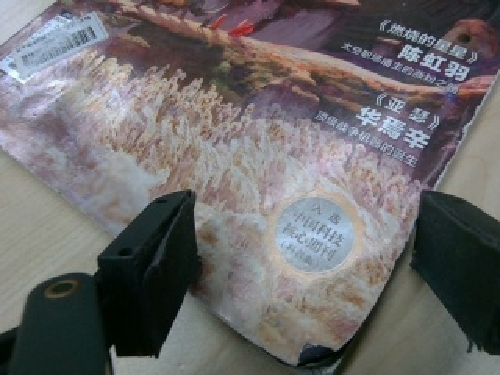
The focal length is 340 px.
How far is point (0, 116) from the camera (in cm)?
14.3
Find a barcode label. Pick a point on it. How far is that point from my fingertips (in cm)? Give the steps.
Where the fingertips would meet: pixel (308, 210), depth ≈ 11.4 cm
Barcode label: pixel (53, 42), depth ≈ 15.8 cm
Ahead = object depth - fingertip depth = 15.8 - 11.4 = 4.4 cm
Right of the fingertips ≈ -11.6 cm
Down from the fingertips ≈ -7.6 cm
Total distance = √(ahead² + right² + down²) = √(4.4² + (-11.6)² + (-7.6)²) = 14.5 cm
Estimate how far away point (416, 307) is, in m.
0.10
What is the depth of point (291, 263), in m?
0.11
